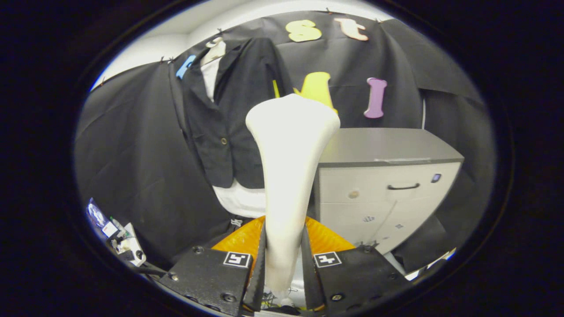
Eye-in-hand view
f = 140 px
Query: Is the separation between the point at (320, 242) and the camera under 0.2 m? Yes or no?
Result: Yes
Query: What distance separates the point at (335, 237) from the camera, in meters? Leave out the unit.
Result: 0.090
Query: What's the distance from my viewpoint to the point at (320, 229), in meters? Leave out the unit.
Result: 0.104
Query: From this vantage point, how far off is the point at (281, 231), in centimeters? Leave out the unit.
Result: 9.8
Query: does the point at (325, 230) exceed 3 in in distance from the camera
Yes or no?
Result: Yes
